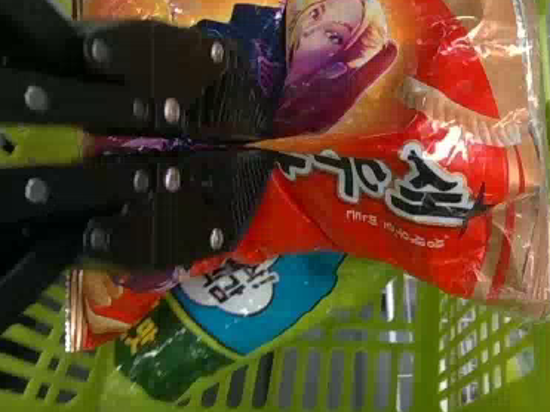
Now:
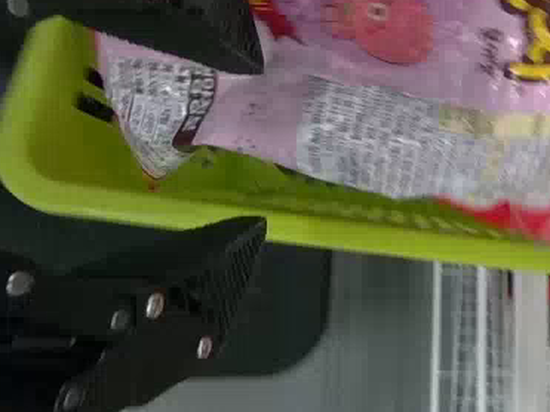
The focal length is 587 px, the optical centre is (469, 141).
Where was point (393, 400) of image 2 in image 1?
out of view
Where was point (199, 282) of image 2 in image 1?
on the gripper
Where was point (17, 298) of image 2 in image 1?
on the gripper
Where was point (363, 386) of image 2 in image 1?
out of view
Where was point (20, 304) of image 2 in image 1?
on the gripper
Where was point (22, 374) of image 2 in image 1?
on the gripper
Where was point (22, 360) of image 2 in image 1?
on the gripper
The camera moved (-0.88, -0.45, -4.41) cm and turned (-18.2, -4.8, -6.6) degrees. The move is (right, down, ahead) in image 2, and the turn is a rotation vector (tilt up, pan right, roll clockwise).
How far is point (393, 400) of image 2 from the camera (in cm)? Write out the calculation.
Match in image 1: out of view, so can't triangulate
Estimated depth ≈ 100.8 cm
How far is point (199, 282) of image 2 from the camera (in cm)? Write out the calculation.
Match in image 1: it moves with the camera, so can't triangulate
Estimated depth ≈ 14.2 cm
